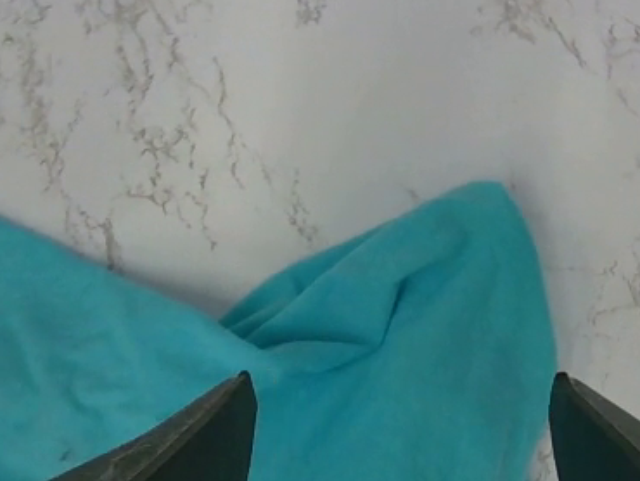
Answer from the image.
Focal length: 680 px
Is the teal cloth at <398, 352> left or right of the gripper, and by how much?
0.002 m left
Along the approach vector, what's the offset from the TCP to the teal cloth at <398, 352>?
0.100 m
